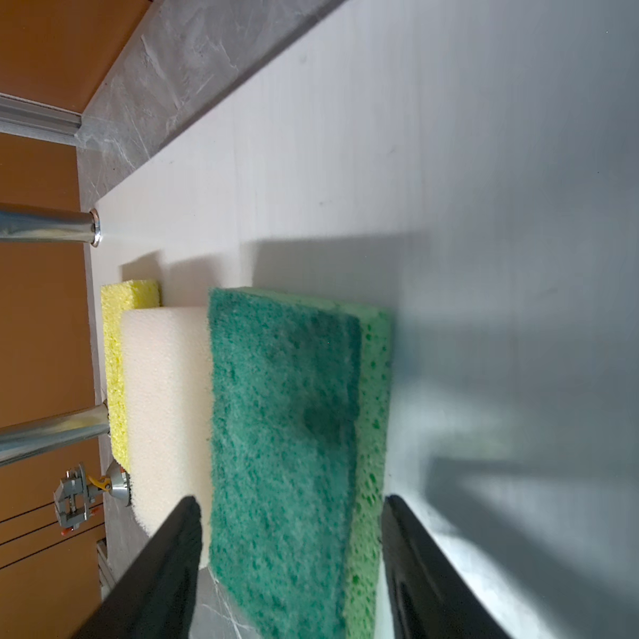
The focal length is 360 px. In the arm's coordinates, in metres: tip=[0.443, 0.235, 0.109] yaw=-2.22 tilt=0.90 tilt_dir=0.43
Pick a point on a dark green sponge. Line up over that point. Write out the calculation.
Dark green sponge: pixel (300, 351)
Spot straight below the gripper: (325, 498)
Error right in the picture ≈ -0.010 m
Error up in the picture ≈ 0.039 m
Picture right, in the arm's axes = (cos(yaw), sin(yaw)) = (cos(-2.22), sin(-2.22)) = (-0.605, -0.797)
Picture up, in the arm's axes = (-sin(yaw), cos(yaw)) = (0.797, -0.605)
Move = error right * picture right + error up * picture up = -0.010 * (-0.605, -0.797) + 0.039 * (0.797, -0.605) = (0.037, -0.016) m
New position = tip + move = (0.443, 0.235) + (0.037, -0.016) = (0.480, 0.219) m
Length of the move = sqrt(0.037^2 + (-0.016)^2) = 0.040 m
Lined up before moving (within 0.02 m)? 0.040 >= 0.02, so no
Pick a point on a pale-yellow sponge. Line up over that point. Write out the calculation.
Pale-yellow sponge: pixel (137, 294)
Spot straight below the gripper: (325, 498)
Error right in the picture ≈ -0.154 m
Error up in the picture ≈ 0.050 m
Picture right, in the arm's axes = (cos(yaw), sin(yaw)) = (cos(-2.22), sin(-2.22)) = (-0.605, -0.797)
Picture up, in the arm's axes = (-sin(yaw), cos(yaw)) = (0.797, -0.605)
Move = error right * picture right + error up * picture up = -0.154 * (-0.605, -0.797) + 0.050 * (0.797, -0.605) = (0.133, 0.092) m
New position = tip + move = (0.443, 0.235) + (0.133, 0.092) = (0.576, 0.327) m
Length of the move = sqrt(0.133^2 + 0.092^2) = 0.162 m
Lined up before moving (within 0.02 m)? 0.162 >= 0.02, so no
